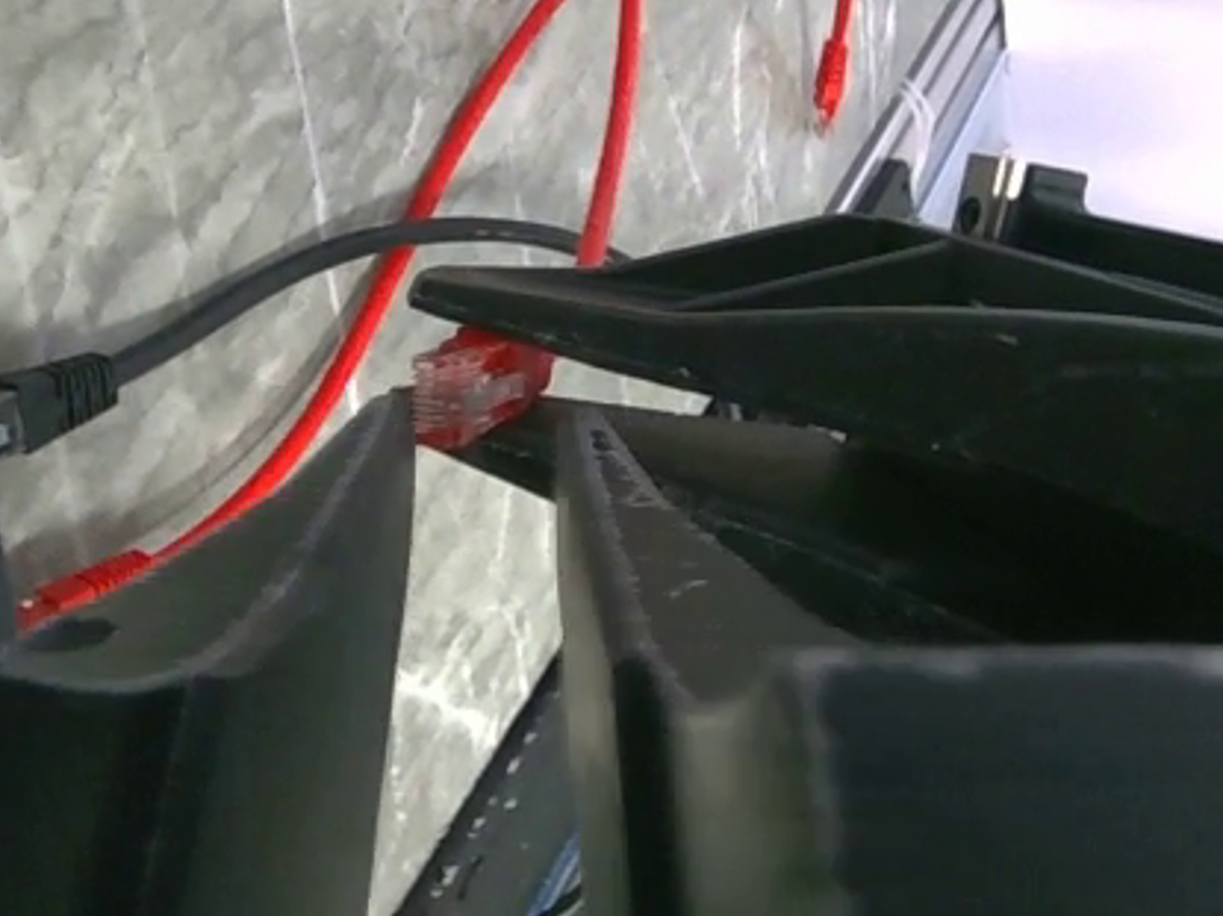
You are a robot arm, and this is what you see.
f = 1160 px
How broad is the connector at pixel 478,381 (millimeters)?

Maybe 14 mm.

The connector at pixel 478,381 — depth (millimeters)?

The camera is 155 mm from the connector at pixel 478,381.

